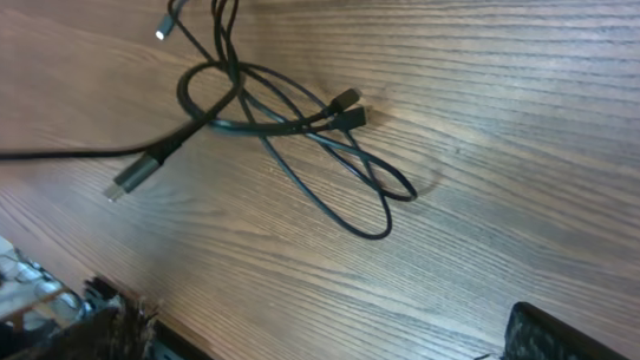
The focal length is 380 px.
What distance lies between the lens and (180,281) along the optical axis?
51.2cm

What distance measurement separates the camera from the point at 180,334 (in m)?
0.528

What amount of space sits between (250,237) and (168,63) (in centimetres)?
23.1

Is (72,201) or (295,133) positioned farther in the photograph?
(72,201)

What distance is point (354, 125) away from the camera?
347 mm

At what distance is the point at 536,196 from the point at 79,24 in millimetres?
606

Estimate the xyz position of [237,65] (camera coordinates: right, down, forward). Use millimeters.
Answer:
(-87, -122, 408)

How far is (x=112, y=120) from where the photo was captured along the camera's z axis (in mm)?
533

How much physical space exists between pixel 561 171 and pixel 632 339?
13.0 centimetres

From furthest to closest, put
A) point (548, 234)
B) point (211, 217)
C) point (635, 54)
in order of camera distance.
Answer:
point (211, 217)
point (548, 234)
point (635, 54)

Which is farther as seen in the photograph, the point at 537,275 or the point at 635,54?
the point at 537,275

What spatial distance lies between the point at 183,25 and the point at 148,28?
63 mm

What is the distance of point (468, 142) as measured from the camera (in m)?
0.303

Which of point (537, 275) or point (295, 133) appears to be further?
point (295, 133)

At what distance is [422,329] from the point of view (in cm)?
34.7

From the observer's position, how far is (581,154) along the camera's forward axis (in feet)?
0.869

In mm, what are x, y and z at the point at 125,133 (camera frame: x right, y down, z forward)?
(-262, -62, 523)

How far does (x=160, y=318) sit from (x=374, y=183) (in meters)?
0.391

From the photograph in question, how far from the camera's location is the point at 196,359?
0.496m

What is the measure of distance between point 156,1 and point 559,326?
0.511 meters

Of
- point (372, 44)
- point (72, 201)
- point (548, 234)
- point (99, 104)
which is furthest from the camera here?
point (72, 201)

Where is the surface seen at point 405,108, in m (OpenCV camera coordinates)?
(0.073, -0.061, 0.325)

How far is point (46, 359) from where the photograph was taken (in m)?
0.063
